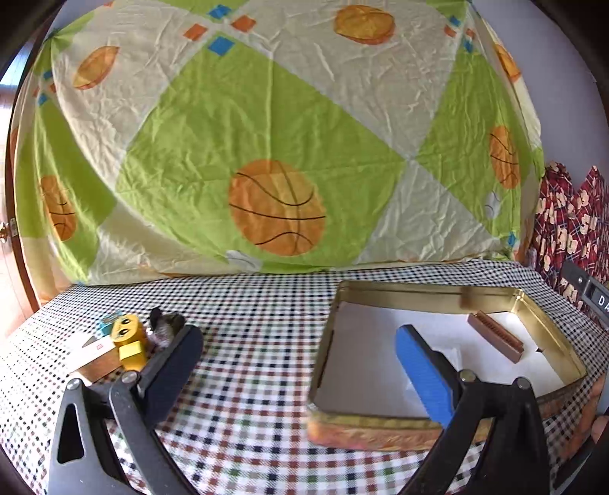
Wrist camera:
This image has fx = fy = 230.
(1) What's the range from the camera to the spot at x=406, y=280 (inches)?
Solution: Approx. 15.3 inches
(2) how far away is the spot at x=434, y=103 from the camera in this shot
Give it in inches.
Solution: Approx. 12.5 inches
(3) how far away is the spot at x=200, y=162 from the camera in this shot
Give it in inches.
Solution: Approx. 12.9 inches
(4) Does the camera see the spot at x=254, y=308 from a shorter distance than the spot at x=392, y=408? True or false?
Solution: False
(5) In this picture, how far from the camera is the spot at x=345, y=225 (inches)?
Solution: Approx. 15.1 inches
